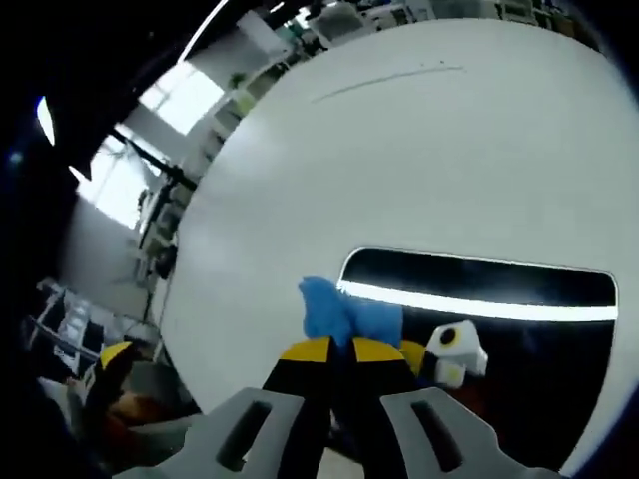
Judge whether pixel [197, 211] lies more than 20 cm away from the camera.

yes

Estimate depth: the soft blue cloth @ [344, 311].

11.3 cm

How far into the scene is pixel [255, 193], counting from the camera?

30.4 cm

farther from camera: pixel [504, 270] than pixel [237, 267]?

no

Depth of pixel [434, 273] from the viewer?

12.4 cm

